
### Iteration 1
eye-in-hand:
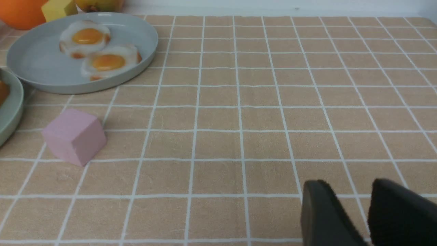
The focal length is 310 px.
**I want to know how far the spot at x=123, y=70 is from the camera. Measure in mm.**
The distance from the camera to the spot at x=123, y=70 is 382 mm.


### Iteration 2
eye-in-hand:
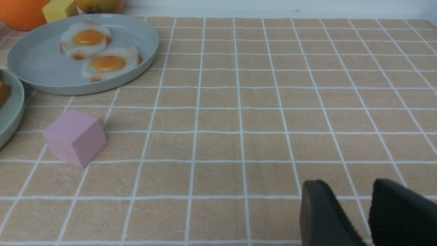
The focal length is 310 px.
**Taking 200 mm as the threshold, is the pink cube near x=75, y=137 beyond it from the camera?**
Yes.

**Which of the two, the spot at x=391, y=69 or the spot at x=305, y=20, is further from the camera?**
Seen from the camera, of the spot at x=391, y=69 and the spot at x=305, y=20 the further one is the spot at x=305, y=20.

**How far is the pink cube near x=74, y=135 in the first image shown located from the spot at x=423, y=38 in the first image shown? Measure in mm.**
A string stretched from the pink cube near x=74, y=135 in the first image shown to the spot at x=423, y=38 in the first image shown would measure 502 mm.

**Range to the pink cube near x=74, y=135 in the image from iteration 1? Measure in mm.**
The pink cube near x=74, y=135 in the image from iteration 1 appears at a camera distance of 266 mm.

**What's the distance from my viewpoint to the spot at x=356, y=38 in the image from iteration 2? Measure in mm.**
The spot at x=356, y=38 in the image from iteration 2 has a depth from the camera of 478 mm.

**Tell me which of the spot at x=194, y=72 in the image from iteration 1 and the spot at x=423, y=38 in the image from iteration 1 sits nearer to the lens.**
Comparing the spot at x=194, y=72 in the image from iteration 1 and the spot at x=423, y=38 in the image from iteration 1, the smaller distance from the camera belongs to the spot at x=194, y=72 in the image from iteration 1.

